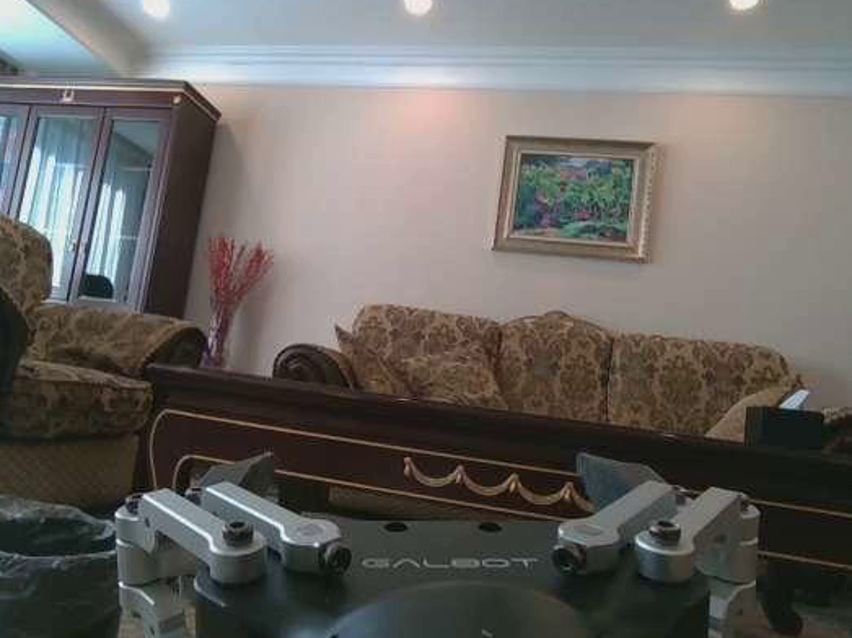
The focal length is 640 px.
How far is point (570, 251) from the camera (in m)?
3.460
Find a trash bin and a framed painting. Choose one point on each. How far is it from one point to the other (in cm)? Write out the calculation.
Trash bin: pixel (21, 596), depth ≈ 78.8 cm
Framed painting: pixel (575, 194), depth ≈ 349.2 cm
Offset in the image plane ≈ 178.5 cm
Depth offset = 349.2 - 78.8 = 270.4 cm
Total distance = sqrt(offset in the image plane^2 + depth offset^2) = sqrt(178.5^2 + 270.4^2) = 324.0 cm
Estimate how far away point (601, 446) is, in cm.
126.4
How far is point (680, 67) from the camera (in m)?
3.470
